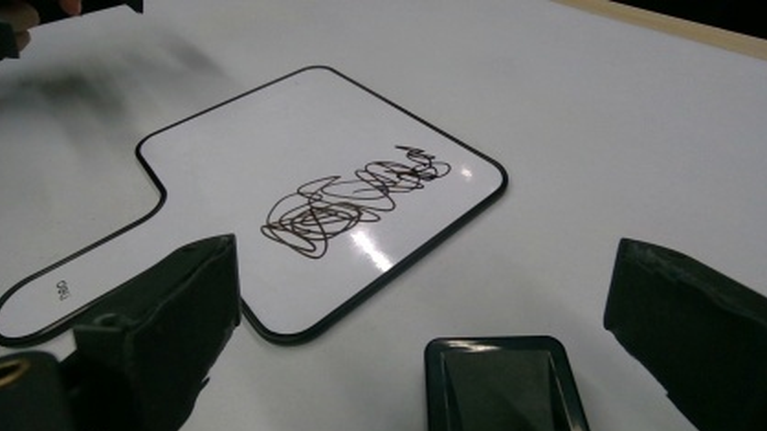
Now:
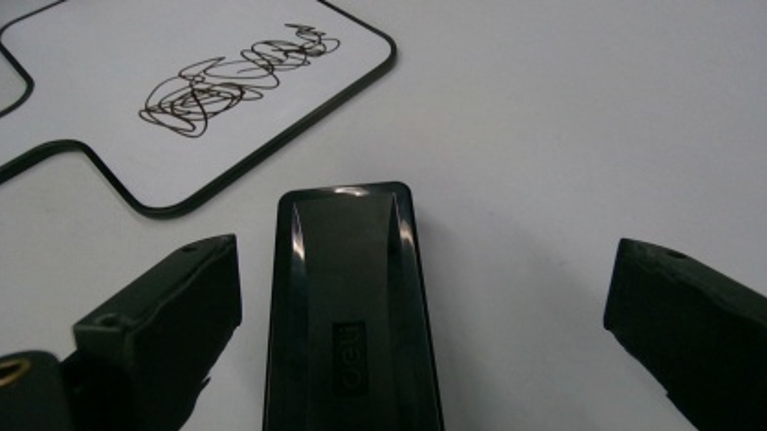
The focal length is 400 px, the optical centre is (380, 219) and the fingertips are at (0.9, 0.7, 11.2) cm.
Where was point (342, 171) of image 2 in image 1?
[466, 305]
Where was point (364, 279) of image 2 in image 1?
out of view
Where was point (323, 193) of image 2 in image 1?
[473, 345]
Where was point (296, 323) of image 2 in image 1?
out of view
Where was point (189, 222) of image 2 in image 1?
[313, 350]
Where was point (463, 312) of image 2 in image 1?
out of view
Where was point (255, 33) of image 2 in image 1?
[368, 153]
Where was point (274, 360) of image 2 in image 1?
out of view
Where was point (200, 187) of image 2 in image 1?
[325, 315]
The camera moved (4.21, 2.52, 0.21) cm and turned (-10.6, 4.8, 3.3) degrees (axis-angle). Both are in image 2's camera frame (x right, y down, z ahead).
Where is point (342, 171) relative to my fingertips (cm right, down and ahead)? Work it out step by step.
Match in image 1: (466, 305)
Lens distortion: small
Without the rotation = (466, 305) rotated by (10.6, -4.8, -3.3) degrees = (433, 225)
Shift in x = 433 − 342 = 91 px
Pixels from centre = 433 − 380 = 53 px
Depth = (focal length × move right − pixels from centre × move ahead) ÷ shift = (400 × 4.21 − 53 × 0.21) ÷ 91 = (1684 − 11.13) ÷ 91 = 1672.87 ÷ 91 = 18.4 cm
Right of the camera = (x − centre x) × depth ÷ focal length = (342 − 380) × 18.4 ÷ 400 = -1.7 cm
Down from the camera = (y − centre y) × depth ÷ focal length = (171 − 219) × 18.4 ÷ 400 = -2.2 cm
From the fingertips = (right, down, depth) − fingertips = (-1.7, -2.2, 18.4) − (0.9, 0.7, 11.2) = (-2.6, -2.9, 7.2) cm
Would closing now pinch that exact spot? no
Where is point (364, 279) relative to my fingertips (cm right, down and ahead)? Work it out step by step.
Match in image 1: out of view, so can't triangulate
Estimated depth ≈ 12.9 cm
Right of the camera = (x − centre x) × depth ÷ focal length = (364 − 380) × 12.9 ÷ 400 = -0.5 cm
Down from the camera = (y − centre y) × depth ÷ focal length = (279 − 219) × 12.9 ÷ 400 = 1.9 cm
From the fingertips = (right, down, depth) − fingertips = (-0.5, 1.9, 12.9) − (0.9, 0.7, 11.2) = (-1.4, 1.2, 1.7) cm
Would closing now pinch that exact spot? maybe
